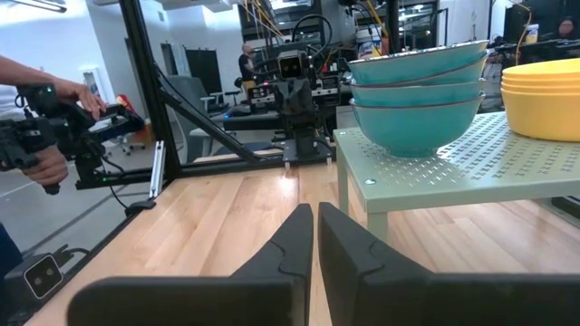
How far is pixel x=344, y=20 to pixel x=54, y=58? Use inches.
196.8 inches
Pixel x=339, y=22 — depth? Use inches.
46.1 inches
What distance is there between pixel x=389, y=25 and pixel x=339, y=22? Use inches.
10.8 inches
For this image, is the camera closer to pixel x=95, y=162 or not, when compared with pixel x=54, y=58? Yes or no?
yes
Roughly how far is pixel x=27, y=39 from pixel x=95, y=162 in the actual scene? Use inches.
197.6 inches
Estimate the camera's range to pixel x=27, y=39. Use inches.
165.1 inches
